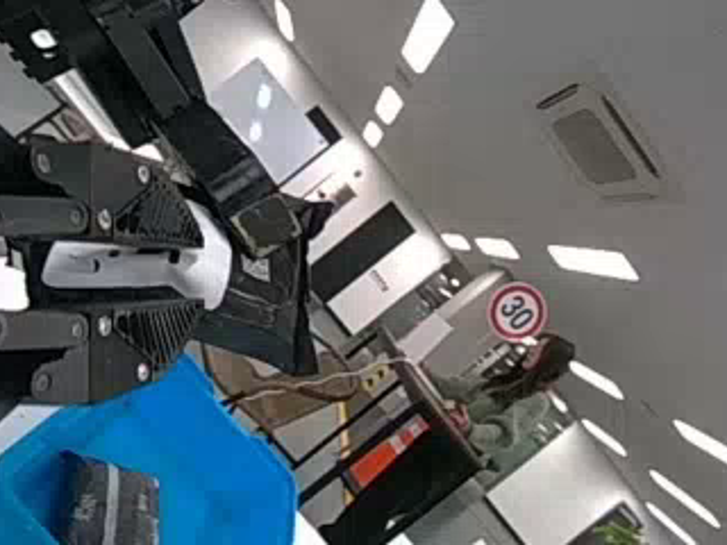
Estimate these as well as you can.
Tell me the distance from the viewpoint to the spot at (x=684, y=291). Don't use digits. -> three hundred forty-four centimetres
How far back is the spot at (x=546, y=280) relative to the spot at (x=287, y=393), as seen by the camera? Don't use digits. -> three hundred seventy centimetres
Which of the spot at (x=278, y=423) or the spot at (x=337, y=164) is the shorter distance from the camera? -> the spot at (x=278, y=423)
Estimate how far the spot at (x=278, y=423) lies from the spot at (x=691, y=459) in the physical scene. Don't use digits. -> five hundred forty-seven centimetres
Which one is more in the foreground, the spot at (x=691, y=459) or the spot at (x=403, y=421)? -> the spot at (x=403, y=421)
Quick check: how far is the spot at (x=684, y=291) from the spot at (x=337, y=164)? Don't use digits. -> five hundred thirty-nine centimetres
